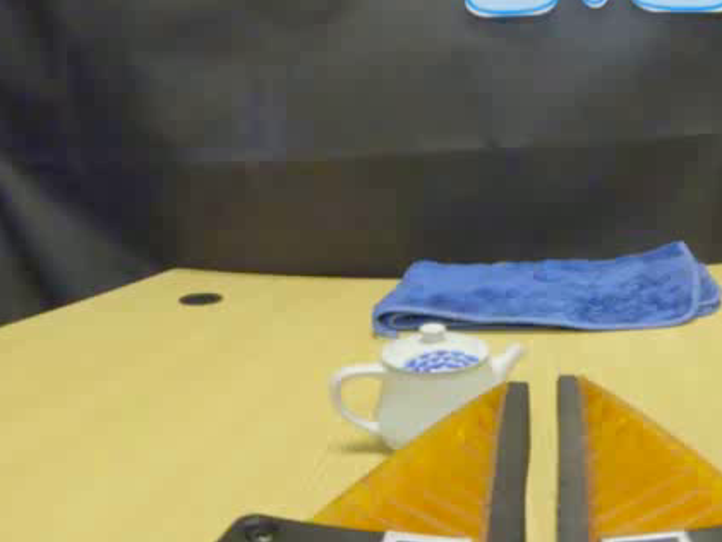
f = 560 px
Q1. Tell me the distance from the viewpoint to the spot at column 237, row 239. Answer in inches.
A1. 31.1in

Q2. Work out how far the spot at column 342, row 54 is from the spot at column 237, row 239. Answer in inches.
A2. 13.0in

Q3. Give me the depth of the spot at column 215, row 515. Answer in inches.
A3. 10.7in

